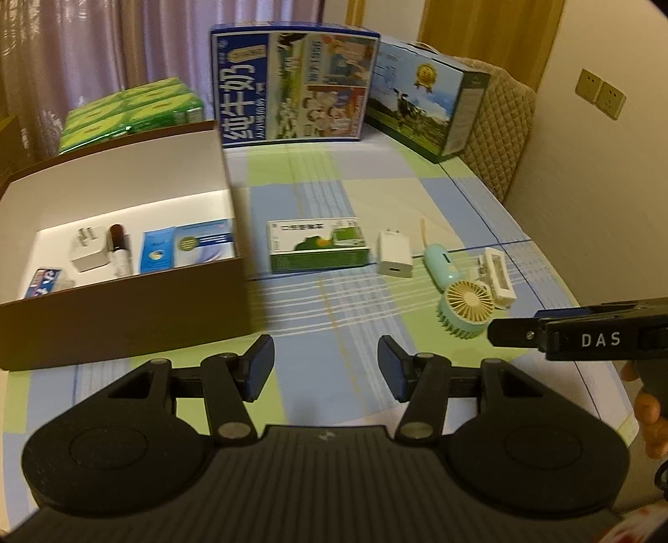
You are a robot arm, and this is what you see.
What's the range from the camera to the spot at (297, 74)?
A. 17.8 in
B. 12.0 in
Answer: A. 17.8 in
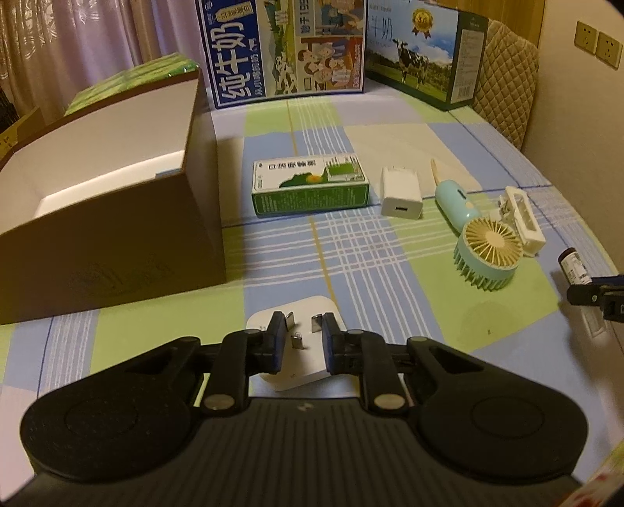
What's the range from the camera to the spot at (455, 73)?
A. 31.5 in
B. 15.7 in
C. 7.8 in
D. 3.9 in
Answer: B. 15.7 in
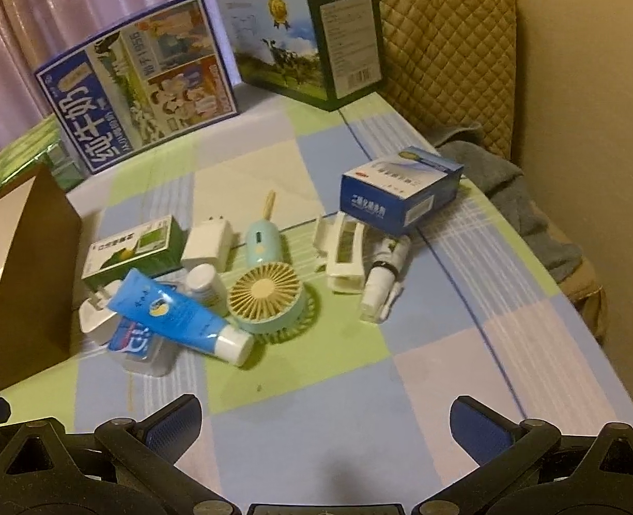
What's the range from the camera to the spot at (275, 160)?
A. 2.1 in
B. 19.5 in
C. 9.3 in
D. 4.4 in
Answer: B. 19.5 in
